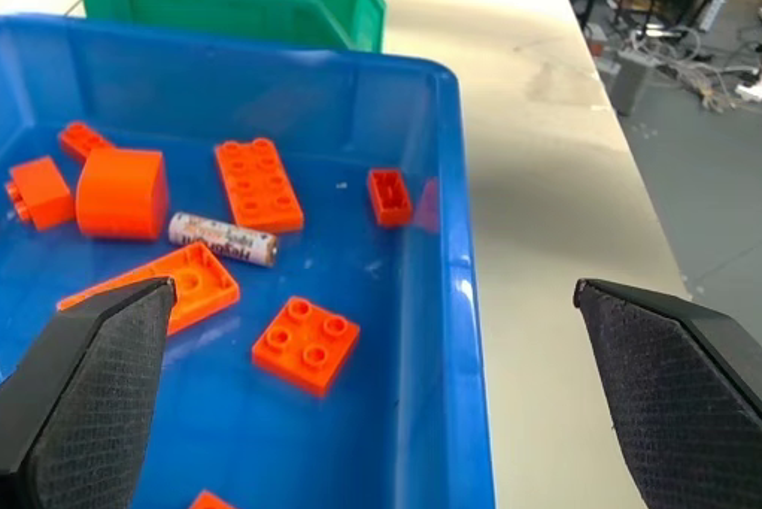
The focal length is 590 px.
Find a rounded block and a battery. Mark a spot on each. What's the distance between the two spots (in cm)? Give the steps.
Rounded block: pixel (123, 184), depth ~ 23.3 cm
Battery: pixel (231, 241), depth ~ 24.0 cm
Difference across the image ~ 4.8 cm
Depth difference = 24.0 - 23.3 = 0.7 cm
Total distance = sqrt(difference across the image**2 + depth difference**2) = sqrt(4.8**2 + 0.7**2) = 4.9 cm
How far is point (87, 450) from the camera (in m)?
0.07
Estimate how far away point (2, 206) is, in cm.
26.0
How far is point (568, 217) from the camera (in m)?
0.30
